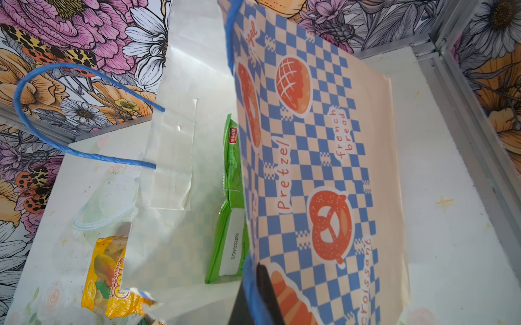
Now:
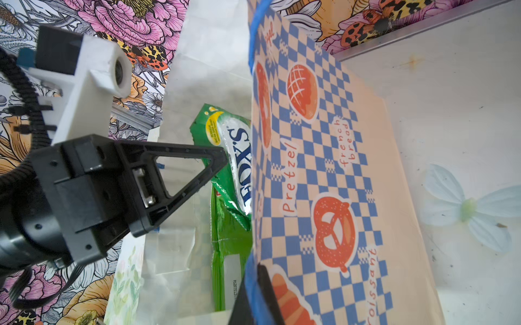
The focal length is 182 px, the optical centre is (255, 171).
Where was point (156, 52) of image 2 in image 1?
[84, 57]
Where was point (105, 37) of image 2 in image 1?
[12, 32]
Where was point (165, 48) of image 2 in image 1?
[96, 54]
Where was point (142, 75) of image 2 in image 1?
[62, 79]
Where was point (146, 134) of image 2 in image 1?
[62, 149]
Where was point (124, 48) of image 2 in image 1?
[40, 47]
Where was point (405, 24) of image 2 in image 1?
hidden
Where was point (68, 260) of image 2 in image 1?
moved
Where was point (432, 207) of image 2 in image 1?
hidden
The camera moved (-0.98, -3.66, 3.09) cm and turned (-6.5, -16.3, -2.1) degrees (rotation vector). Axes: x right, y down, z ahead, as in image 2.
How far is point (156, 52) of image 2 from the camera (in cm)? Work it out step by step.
Match in image 1: (84, 57)
Lens distortion: small, but non-square pixels can throw off triangulation
Depth by eye ≈ 46.9 cm
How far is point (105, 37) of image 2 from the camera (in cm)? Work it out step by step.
Match in image 1: (12, 32)
Lens distortion: small, but non-square pixels can throw off triangulation
Depth by eye ≈ 44.4 cm
